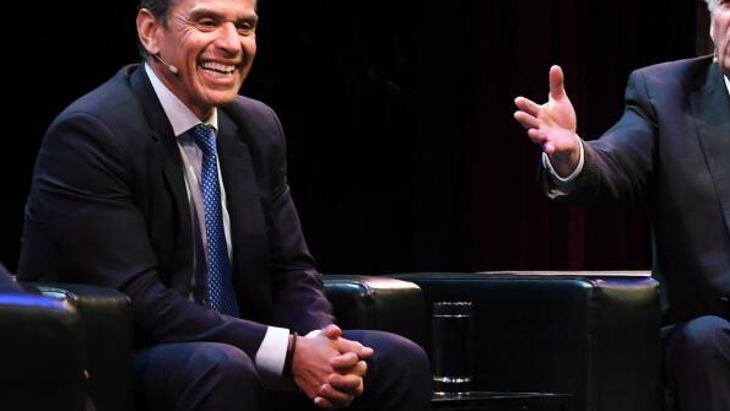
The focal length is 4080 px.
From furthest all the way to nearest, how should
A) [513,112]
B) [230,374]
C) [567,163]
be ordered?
[513,112] → [567,163] → [230,374]

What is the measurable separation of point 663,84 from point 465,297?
62 cm

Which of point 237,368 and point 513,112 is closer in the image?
point 237,368

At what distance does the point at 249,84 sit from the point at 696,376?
4848 millimetres

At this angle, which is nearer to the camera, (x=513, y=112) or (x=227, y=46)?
(x=227, y=46)

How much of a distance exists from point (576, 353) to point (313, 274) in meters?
0.47

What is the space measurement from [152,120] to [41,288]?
1.01 m

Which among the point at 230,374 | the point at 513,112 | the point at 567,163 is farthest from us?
the point at 513,112

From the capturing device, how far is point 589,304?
697 centimetres

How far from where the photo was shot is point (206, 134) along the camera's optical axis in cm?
701

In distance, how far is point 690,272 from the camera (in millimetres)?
7532

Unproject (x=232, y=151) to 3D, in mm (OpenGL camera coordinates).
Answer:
(-228, 93, -7030)

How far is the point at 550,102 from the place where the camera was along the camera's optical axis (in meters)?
7.46

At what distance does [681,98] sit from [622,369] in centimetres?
95

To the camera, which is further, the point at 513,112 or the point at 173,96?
the point at 513,112

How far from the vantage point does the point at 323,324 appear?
268 inches

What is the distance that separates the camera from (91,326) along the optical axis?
5.75 metres

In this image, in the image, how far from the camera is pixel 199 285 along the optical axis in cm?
688

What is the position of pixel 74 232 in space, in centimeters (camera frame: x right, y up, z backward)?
(-47, -4, -662)

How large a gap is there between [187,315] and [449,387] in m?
0.96

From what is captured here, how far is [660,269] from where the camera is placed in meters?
7.72

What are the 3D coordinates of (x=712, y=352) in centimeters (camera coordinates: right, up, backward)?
(59, -25, -698)

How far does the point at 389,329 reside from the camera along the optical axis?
6959mm
